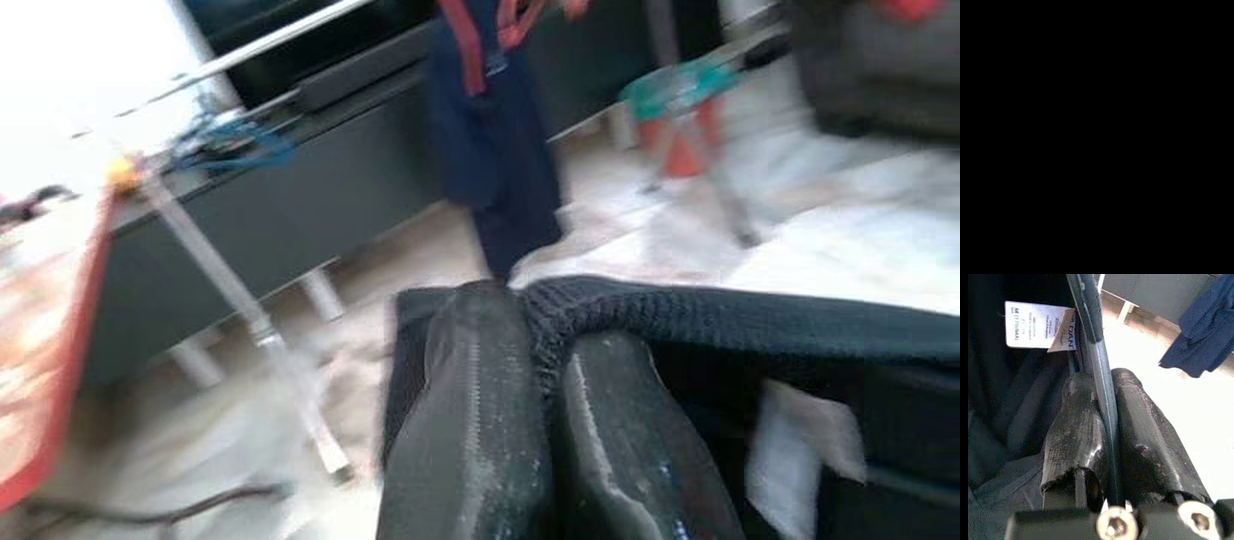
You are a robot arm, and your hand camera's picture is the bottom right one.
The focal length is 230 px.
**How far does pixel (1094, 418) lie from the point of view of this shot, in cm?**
About 6.0 cm from the camera.

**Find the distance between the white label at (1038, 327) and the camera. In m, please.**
0.109 m, roughly.

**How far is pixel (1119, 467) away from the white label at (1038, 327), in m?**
About 0.082 m apart.

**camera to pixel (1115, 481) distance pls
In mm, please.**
I'd say 62 mm.

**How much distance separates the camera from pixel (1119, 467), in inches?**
Depth: 2.5 in.

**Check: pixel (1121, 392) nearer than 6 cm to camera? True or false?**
false

